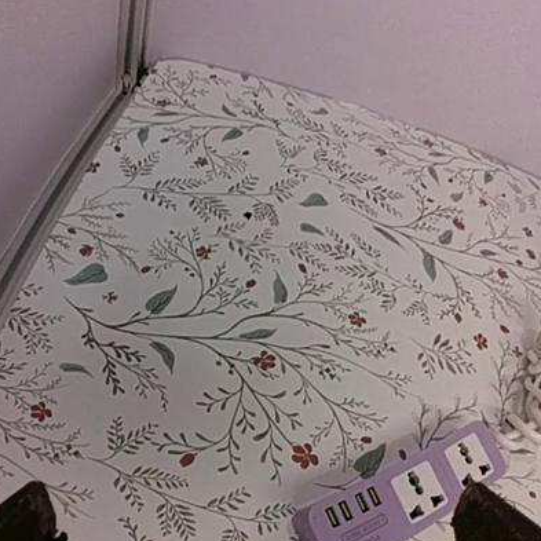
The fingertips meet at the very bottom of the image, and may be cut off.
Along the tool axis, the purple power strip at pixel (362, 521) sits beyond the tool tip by 107 millimeters.
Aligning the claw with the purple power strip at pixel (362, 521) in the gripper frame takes 66 millimeters to the right and 156 millimeters down.
